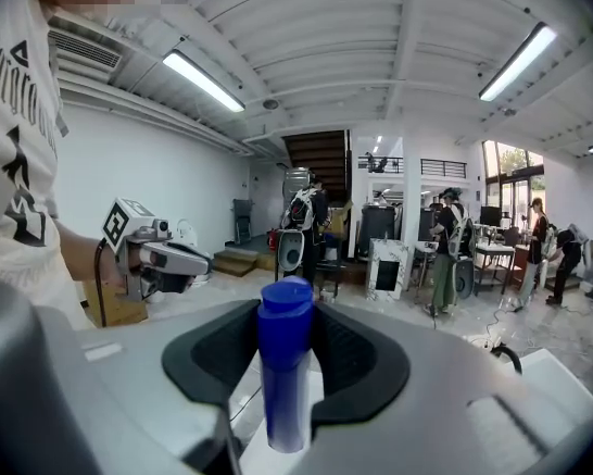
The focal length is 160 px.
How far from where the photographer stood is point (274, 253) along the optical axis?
3.345 meters

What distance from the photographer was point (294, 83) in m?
1.626

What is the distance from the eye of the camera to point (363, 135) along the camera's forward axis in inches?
96.86

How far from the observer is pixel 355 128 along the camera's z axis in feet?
7.824

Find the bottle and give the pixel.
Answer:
[287,383]

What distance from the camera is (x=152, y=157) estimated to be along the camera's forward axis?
182.0 cm

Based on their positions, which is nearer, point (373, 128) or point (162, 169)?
point (162, 169)

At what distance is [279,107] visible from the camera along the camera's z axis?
2098mm

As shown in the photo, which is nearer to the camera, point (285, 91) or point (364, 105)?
point (285, 91)

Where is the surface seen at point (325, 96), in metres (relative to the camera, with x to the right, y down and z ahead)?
(0.451, -2.062, 1.899)

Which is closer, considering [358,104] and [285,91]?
[285,91]

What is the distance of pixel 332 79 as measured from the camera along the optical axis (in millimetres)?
1537

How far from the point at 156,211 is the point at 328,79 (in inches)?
123.56

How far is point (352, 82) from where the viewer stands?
1.329 meters

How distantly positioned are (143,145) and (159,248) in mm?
2875

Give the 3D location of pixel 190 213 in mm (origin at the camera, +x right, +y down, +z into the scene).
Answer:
(-1972, -419, 2685)

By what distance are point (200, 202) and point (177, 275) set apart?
322.6cm

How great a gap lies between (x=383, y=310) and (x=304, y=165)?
3.329 meters
